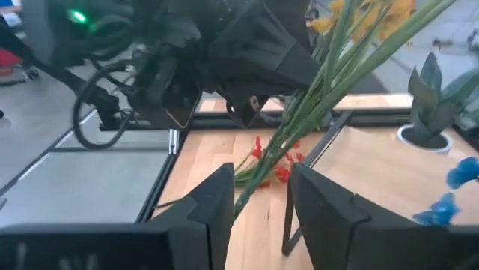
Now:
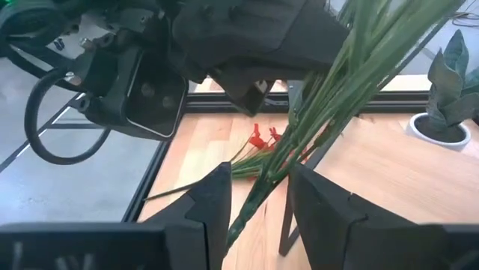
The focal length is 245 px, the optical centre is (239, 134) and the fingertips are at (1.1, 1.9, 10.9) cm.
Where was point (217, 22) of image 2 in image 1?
[238, 48]
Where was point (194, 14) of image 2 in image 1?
[224, 42]
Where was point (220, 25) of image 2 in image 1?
[240, 51]
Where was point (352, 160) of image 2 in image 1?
[347, 163]
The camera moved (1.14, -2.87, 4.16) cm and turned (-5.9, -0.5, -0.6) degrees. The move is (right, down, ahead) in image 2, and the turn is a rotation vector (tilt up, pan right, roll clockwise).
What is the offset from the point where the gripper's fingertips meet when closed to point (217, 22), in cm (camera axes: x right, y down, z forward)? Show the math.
Match in image 1: (238, 48)
Lens distortion: small
Without the rotation = (238, 48) rotated by (5.9, 0.5, 0.6) degrees = (241, 18)
Shift in x = 241 − 217 = 24 px
Pixels from centre = 241 − 239 = 2 px
Depth = (focal length × move right − pixels from centre × move ahead) / shift = (245 × 1.14 − 2 × 4.16) / 24 = (279.3 − 8.32) / 24 = 270.98 / 24 = 11.3 cm
Right of the camera = (x − centre x) × depth / focal length = (217 − 239) × 11.3 / 245 = -1.0 cm
Down from the camera = (y − centre y) × depth / focal length = (22 − 134) × 11.3 / 245 = -5.2 cm
Offset = (right, down, depth) − fingertips = (-1.0, -5.2, 11.3) − (1.1, 1.9, 10.9) = (-2.1, -7.1, 0.4) cm
If I closed now, would that point be between the fingertips? no
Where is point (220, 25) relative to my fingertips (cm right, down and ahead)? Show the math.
Match in image 1: (240, 51)
Lens distortion: small
Without the rotation = (240, 51) rotated by (5.9, 0.5, 0.6) degrees = (243, 22)
Shift in x = 243 − 220 = 23 px
Pixels from centre = 243 − 239 = 4 px
Depth = (focal length × move right − pixels from centre × move ahead) / shift = (245 × 1.14 − 4 × 4.16) / 23 = (279.3 − 16.64) / 23 = 262.66 / 23 = 11.4 cm
Right of the camera = (x − centre x) × depth / focal length = (220 − 239) × 11.4 / 245 = -0.9 cm
Down from the camera = (y − centre y) × depth / focal length = (25 − 134) × 11.4 / 245 = -5.1 cm
Offset = (right, down, depth) − fingertips = (-0.9, -5.1, 11.4) − (1.1, 1.9, 10.9) = (-2.0, -7.0, 0.5) cm
If I closed now, would that point be between the fingertips? no
